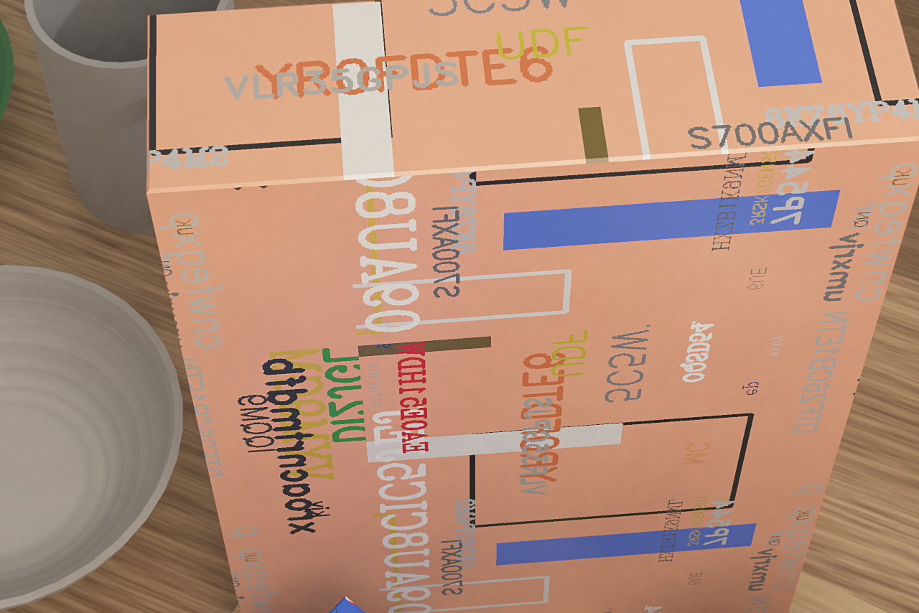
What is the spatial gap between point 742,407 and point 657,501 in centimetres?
5.8

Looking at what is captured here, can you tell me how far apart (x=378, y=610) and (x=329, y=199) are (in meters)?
0.232

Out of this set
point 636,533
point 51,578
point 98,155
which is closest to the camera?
point 636,533

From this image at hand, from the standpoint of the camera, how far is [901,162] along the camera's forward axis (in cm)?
49.3

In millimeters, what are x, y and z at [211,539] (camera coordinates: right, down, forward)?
(-90, 85, 728)

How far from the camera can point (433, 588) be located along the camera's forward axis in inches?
26.30

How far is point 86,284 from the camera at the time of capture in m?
0.741

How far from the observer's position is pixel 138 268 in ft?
2.610

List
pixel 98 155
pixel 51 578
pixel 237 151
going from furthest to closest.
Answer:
pixel 98 155
pixel 51 578
pixel 237 151

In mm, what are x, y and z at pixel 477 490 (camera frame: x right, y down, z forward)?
(5, 56, 614)

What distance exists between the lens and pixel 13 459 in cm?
74.3

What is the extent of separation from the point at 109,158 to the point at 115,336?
0.236 feet

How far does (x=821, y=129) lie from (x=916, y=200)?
4.677 ft

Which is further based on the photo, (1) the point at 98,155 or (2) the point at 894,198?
(1) the point at 98,155

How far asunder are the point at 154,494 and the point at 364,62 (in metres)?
0.244

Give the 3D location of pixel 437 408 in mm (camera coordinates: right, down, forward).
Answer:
(-6, 29, 572)

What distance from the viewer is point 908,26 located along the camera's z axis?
1.992 meters

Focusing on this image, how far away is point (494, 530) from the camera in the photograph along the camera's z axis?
63.7cm

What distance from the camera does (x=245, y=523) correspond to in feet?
2.032

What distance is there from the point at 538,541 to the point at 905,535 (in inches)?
6.27

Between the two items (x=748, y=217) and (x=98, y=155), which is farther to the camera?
(x=98, y=155)

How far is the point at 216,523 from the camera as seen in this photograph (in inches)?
28.81
